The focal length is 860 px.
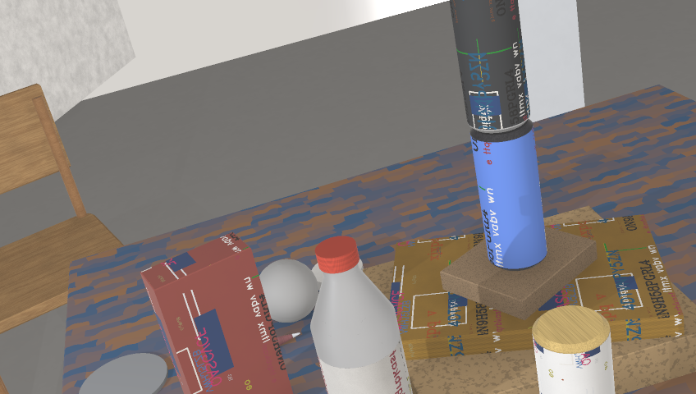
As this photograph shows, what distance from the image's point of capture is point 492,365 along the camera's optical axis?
721 millimetres

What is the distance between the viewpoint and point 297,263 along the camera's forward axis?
0.896 meters

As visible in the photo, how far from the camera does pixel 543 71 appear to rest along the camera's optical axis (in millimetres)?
2875

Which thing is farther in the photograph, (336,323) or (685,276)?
(685,276)

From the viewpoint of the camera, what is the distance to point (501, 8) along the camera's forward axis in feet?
2.164

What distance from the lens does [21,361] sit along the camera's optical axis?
2.662m

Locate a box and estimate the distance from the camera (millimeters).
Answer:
(522, 284), 744 millimeters

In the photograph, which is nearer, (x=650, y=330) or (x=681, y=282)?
(x=650, y=330)

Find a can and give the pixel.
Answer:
(510,197)

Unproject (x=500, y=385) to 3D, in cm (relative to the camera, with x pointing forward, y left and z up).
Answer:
(69.8, -12.4, -15.3)

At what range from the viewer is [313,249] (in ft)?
3.411

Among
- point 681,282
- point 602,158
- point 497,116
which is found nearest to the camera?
point 497,116

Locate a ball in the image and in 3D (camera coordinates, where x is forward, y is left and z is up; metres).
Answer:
[289,290], at (0.872, 0.060, -0.095)

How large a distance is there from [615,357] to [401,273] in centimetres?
22.3

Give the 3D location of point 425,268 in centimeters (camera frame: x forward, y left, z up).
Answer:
(83.8, -7.6, -6.9)

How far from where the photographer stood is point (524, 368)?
710 mm

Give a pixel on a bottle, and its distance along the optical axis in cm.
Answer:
[355, 327], 61.0 cm

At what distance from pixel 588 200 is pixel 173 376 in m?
0.515

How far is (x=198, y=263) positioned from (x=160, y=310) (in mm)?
48

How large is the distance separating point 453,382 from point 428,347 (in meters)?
0.041

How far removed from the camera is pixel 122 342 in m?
0.941
